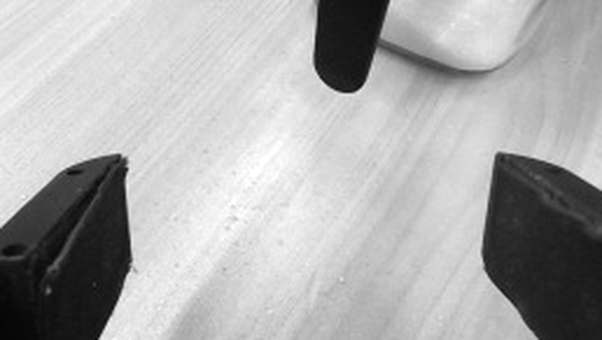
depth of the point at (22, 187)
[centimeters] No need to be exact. The depth is 14 centimeters.
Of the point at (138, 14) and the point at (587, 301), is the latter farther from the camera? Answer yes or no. no
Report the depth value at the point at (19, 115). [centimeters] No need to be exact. About 16 centimeters from the camera.
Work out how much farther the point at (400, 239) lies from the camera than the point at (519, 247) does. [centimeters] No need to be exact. That's about 5 centimeters.
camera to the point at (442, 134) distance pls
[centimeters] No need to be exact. About 15 centimeters from the camera.
